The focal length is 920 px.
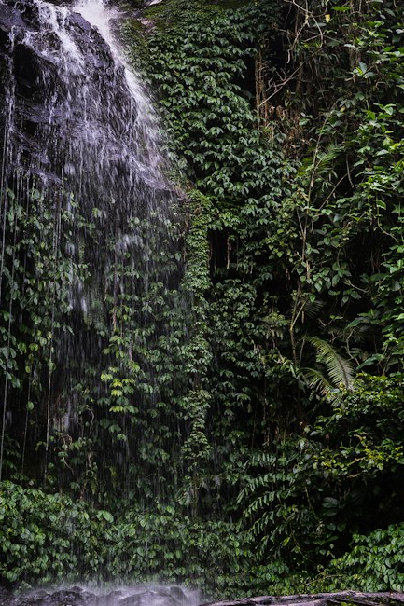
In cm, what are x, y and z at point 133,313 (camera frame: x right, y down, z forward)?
(-86, 15, 1175)

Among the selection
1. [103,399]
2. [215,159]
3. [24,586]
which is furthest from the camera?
[215,159]

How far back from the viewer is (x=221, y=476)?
11.4 meters

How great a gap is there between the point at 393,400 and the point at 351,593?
2.43 m

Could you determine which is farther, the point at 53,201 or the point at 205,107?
the point at 205,107

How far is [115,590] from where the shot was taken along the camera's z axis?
9.97 m

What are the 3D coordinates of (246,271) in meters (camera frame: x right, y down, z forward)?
(0.59, -0.39, 12.54)

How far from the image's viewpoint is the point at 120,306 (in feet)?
38.4

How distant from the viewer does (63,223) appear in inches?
456

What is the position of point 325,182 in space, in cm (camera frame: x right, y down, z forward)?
(160, -153, 1259)

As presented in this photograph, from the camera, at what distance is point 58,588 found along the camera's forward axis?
9.67 m

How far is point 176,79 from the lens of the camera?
13.9m

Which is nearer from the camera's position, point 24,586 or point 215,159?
point 24,586

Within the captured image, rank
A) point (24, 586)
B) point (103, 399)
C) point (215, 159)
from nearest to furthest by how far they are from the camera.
point (24, 586) < point (103, 399) < point (215, 159)

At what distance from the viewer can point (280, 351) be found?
11994 mm

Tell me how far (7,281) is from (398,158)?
16.1ft

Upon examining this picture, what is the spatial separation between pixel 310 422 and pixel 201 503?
1695 millimetres

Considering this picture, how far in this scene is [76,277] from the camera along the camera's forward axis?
11.5 m

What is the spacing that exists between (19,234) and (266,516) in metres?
4.47

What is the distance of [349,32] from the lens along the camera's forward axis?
44.1 ft

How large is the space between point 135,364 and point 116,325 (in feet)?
1.83

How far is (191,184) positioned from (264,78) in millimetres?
2228
